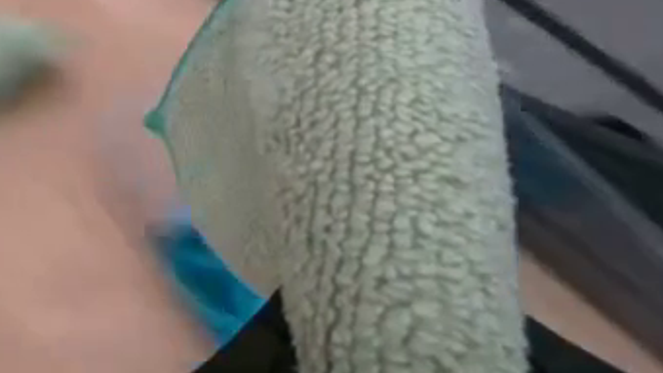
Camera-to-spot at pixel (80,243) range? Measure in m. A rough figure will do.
I'd estimate 0.31 m.
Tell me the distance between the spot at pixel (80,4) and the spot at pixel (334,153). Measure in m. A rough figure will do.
It's about 0.36 m.
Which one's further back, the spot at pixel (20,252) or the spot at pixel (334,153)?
I think the spot at pixel (20,252).
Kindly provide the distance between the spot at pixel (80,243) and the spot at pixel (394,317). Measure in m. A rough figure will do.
I'd say 0.28 m.
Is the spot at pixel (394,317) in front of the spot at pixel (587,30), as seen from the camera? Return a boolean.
true
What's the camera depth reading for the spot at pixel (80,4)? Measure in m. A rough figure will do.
0.38 m or so.
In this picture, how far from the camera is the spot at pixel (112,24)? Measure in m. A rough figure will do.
The spot at pixel (112,24) sits about 0.38 m away.
